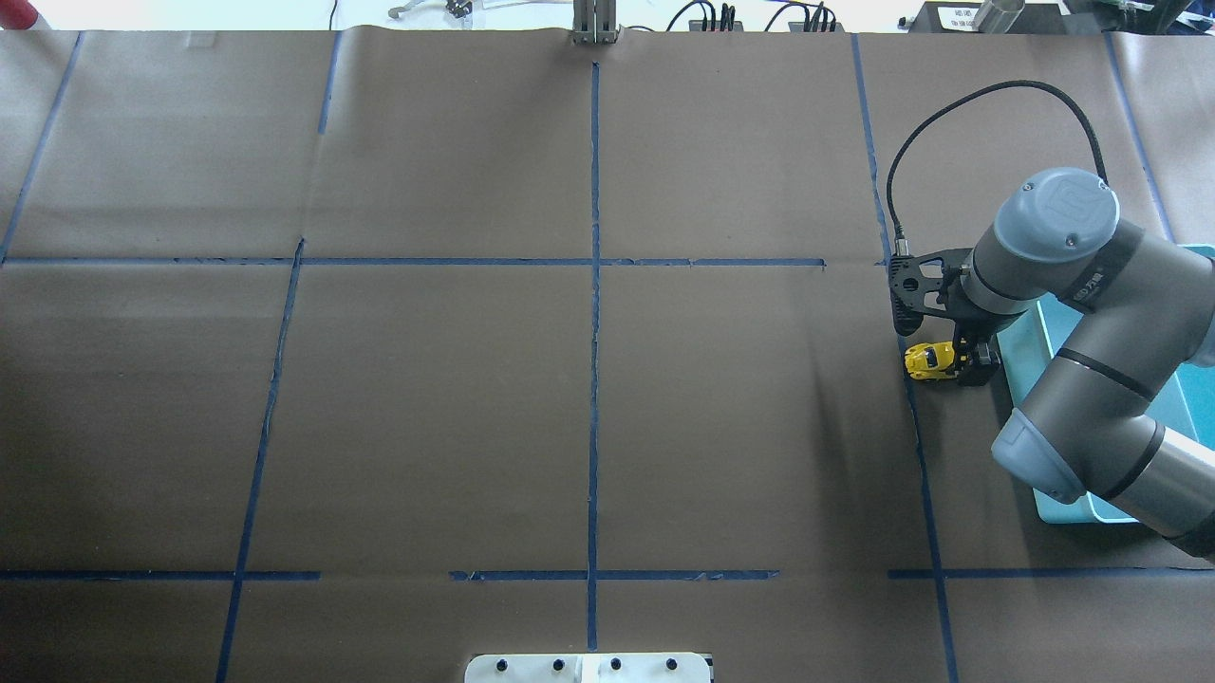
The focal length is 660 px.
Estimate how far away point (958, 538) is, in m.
0.772
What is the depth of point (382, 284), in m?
0.885
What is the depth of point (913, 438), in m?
0.817
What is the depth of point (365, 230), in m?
0.910
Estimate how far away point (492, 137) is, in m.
0.970
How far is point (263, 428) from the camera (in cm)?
81.5
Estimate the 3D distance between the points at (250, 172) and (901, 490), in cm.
96.6
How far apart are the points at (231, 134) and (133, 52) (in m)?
0.235
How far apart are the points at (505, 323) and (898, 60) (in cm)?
72.9
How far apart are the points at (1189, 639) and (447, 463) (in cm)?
86.4
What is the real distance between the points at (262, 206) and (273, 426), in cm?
32.1
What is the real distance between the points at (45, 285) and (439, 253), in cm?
51.5
